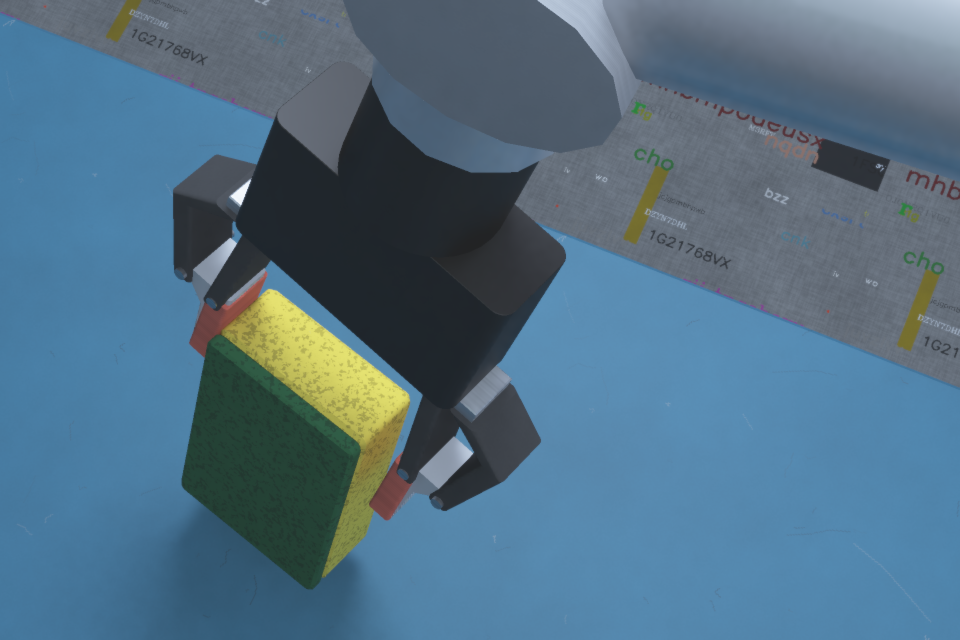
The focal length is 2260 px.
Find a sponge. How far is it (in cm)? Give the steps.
Pixel: (291, 437)
Edge pixels: (202, 369), (369, 500)
Span in the image = sqrt((369 - 202)**2 + (500 - 369)**2) = 212 px
Real span ~ 7.9 cm
Distance from the camera = focal length * real span / span in the image = 2260 * 7.9 / 212 = 84.2 cm
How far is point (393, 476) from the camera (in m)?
0.773
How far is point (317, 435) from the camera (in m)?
0.776
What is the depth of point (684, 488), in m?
0.895
